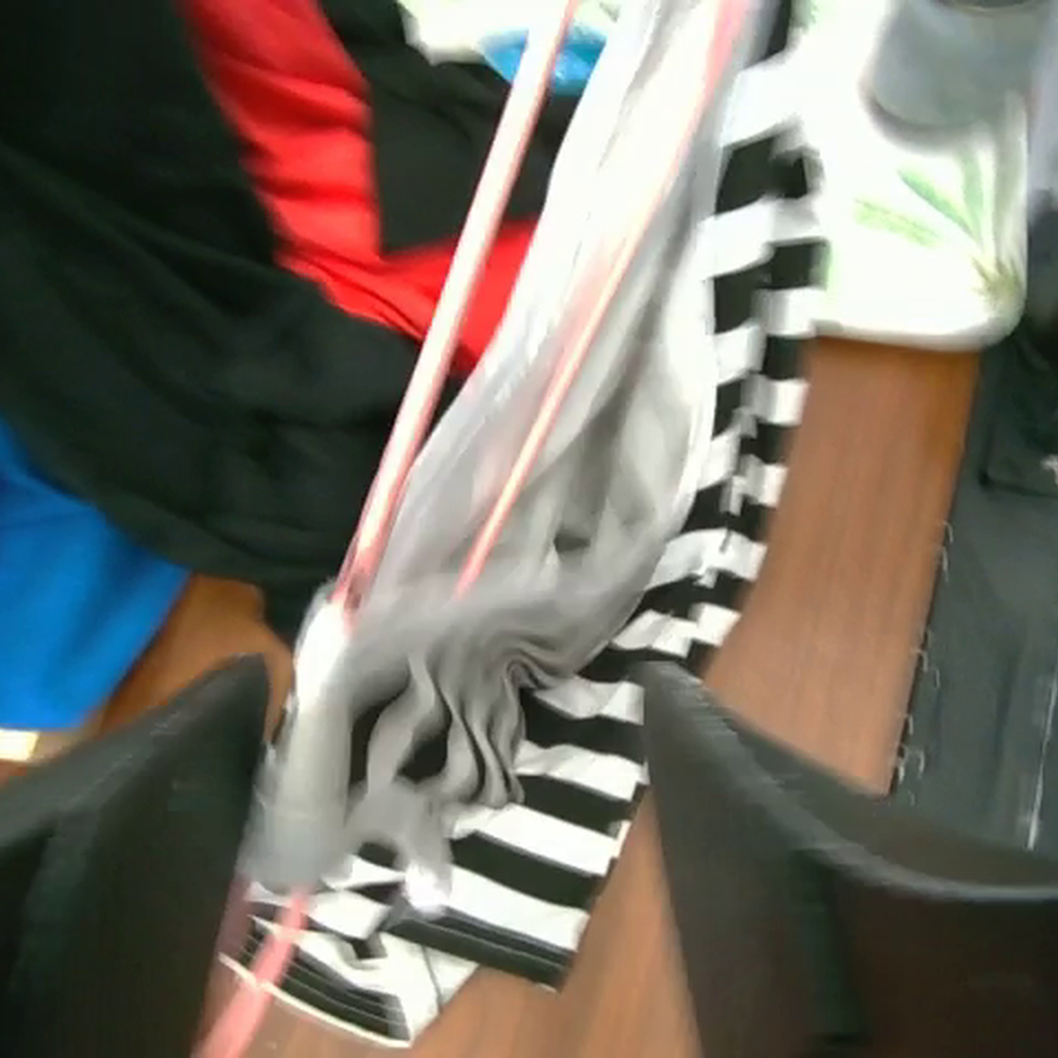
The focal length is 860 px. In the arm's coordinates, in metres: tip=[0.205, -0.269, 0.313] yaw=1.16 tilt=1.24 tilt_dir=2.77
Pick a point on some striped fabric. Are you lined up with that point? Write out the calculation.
Striped fabric: pixel (375, 970)
Going straight down, the gripper lands at: (548, 814)
Offset right in the image ~ -0.084 m
Offset up in the image ~ -0.066 m
Image right, in the arm's axes = (cos(yaw), sin(yaw)) = (cos(1.16), sin(1.16)) = (0.399, 0.917)
Image up, in the arm's axes = (-sin(yaw), cos(yaw)) = (-0.917, 0.399)
Move = offset right * image right + offset up * image up = -0.084 * (0.399, 0.917) + (-0.066) * (-0.917, 0.399) = (0.027, -0.103) m
Target = tip + move = (0.205, -0.269) + (0.027, -0.103) = (0.232, -0.372) m
Distance to move = sqrt(0.027**2 + (-0.103)**2) = 0.106 m
Lined up (within 0.02 m)? 0.106 >= 0.02, so no
